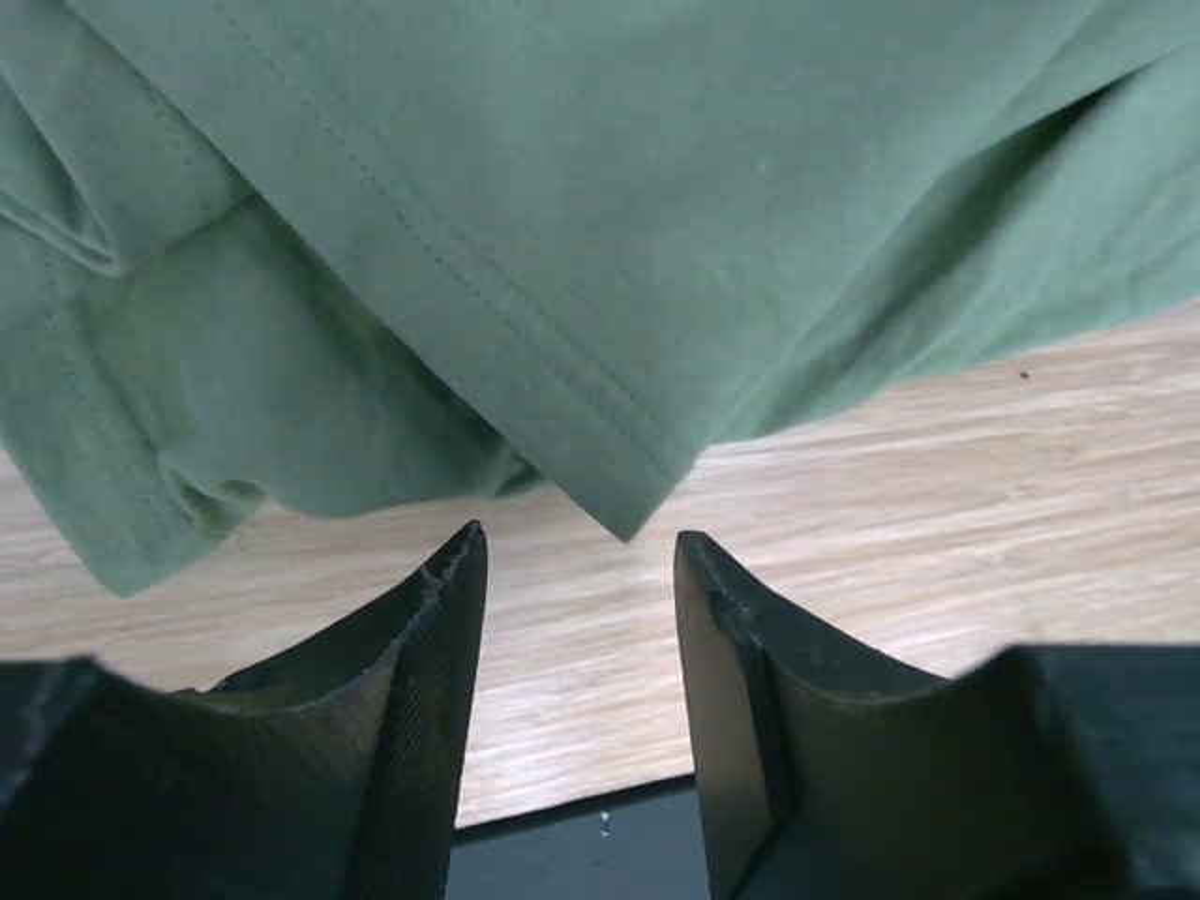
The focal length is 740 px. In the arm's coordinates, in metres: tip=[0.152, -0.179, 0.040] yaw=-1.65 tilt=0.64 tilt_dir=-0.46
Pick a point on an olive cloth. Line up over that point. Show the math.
Olive cloth: pixel (344, 257)
Going straight down, the gripper lands at: (553, 496)
Gap right in the picture: about -0.042 m
Gap up in the picture: about 0.056 m
Picture right, in the arm's axes = (cos(yaw), sin(yaw)) = (cos(-1.65), sin(-1.65)) = (-0.079, -0.997)
Picture up, in the arm's axes = (-sin(yaw), cos(yaw)) = (0.997, -0.079)
Move = gap right * picture right + gap up * picture up = -0.042 * (-0.079, -0.997) + 0.056 * (0.997, -0.079) = (0.059, 0.037) m
Goal = tip + move = (0.152, -0.179) + (0.059, 0.037) = (0.211, -0.142) m
Length of the move = sqrt(0.059^2 + 0.037^2) = 0.070 m
Lined up before moving (within 0.02 m)? 0.070 >= 0.02, so no
